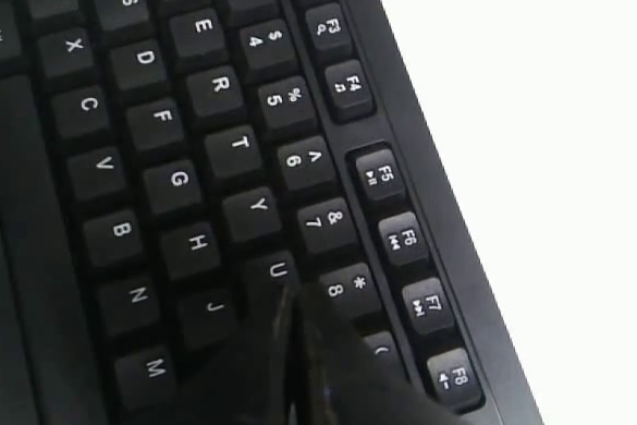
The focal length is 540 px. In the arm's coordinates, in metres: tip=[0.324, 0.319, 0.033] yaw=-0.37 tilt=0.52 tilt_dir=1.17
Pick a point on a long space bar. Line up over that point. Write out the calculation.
Long space bar: at (62, 357)
Where the gripper would land: (289, 339)
Offset right in the picture ~ -0.059 m
Offset up in the picture ~ -0.006 m
Picture right, in the arm's axes = (cos(yaw), sin(yaw)) = (cos(-0.37), sin(-0.37)) = (0.932, -0.362)
Picture up, in the arm's axes = (-sin(yaw), cos(yaw)) = (0.362, 0.932)
Move = offset right * picture right + offset up * picture up = -0.059 * (0.932, -0.362) + (-0.006) * (0.362, 0.932) = (-0.057, 0.016) m
New position = tip + move = (0.324, 0.319) + (-0.057, 0.016) = (0.267, 0.335) m
Distance to move = sqrt((-0.057)**2 + 0.016**2) = 0.059 m
Lined up already (within 0.02 m)? 0.059 >= 0.02, so no
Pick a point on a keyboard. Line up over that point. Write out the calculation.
Keyboard: at (193, 136)
Where the gripper would land: (289, 339)
Offset right in the picture ~ -0.028 m
Offset up in the picture ~ 0.057 m
Picture right, in the arm's axes = (cos(yaw), sin(yaw)) = (cos(-0.37), sin(-0.37)) = (0.932, -0.362)
Picture up, in the arm's axes = (-sin(yaw), cos(yaw)) = (0.362, 0.932)
Move = offset right * picture right + offset up * picture up = -0.028 * (0.932, -0.362) + 0.057 * (0.362, 0.932) = (-0.005, 0.063) m
New position = tip + move = (0.324, 0.319) + (-0.005, 0.063) = (0.319, 0.382) m
Distance to move = sqrt((-0.005)**2 + 0.063**2) = 0.063 m
Lined up already (within 0.02 m)? 0.063 >= 0.02, so no
